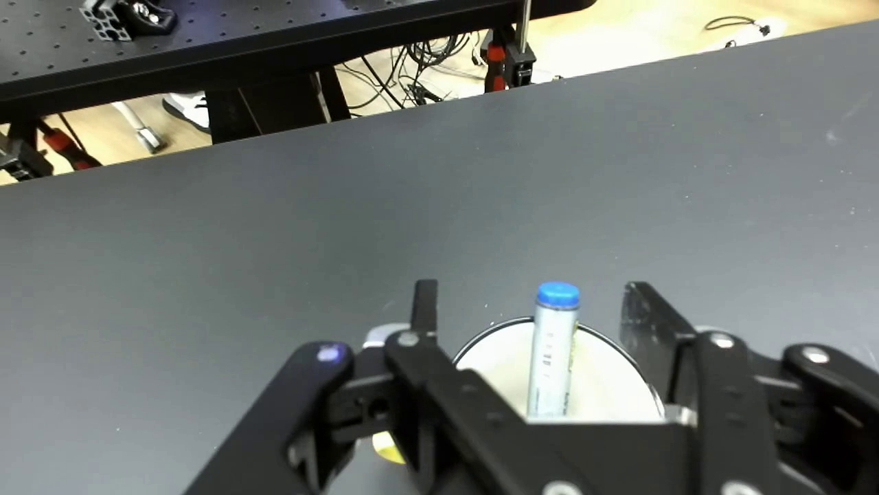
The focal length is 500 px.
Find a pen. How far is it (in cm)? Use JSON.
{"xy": [553, 358], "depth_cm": 18.3}
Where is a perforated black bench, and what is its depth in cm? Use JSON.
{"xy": [226, 41], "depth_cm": 44.4}
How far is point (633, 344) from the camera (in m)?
0.157
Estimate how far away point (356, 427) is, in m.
0.115
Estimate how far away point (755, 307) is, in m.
0.318
